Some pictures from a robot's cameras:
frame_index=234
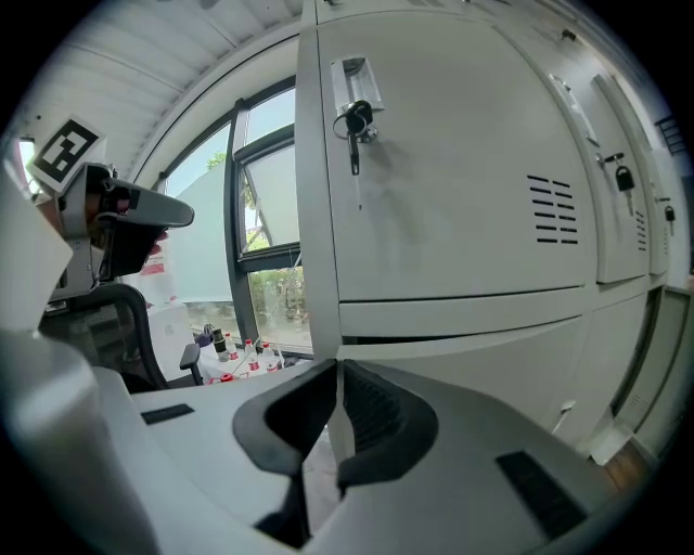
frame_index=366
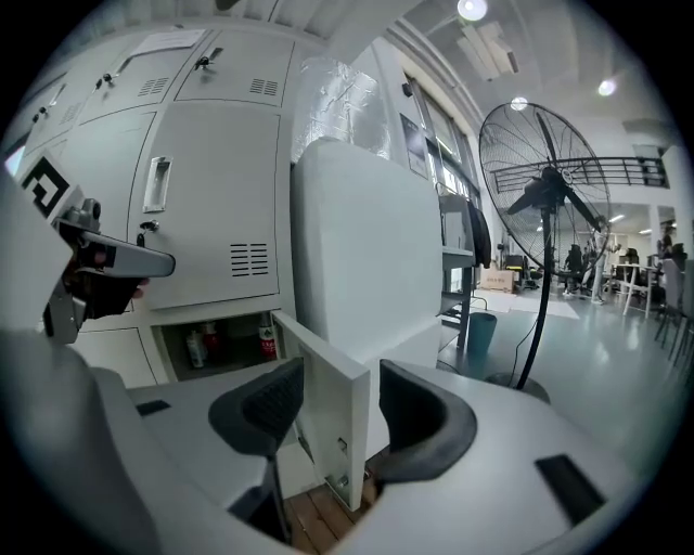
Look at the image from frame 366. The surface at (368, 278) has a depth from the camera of 366 mm.
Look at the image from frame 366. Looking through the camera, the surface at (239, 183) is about 250 mm away.
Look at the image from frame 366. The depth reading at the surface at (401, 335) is 451 mm.
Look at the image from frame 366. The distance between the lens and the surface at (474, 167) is 3245 mm.
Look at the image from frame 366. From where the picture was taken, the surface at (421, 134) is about 1324 mm away.
